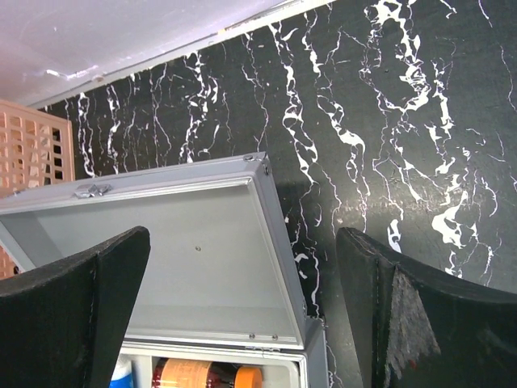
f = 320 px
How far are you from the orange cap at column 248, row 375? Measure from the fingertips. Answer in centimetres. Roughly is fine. Approx. 19 cm.
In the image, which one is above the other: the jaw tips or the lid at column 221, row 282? The jaw tips.
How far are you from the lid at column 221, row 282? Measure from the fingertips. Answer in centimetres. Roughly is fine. Approx. 16 cm.
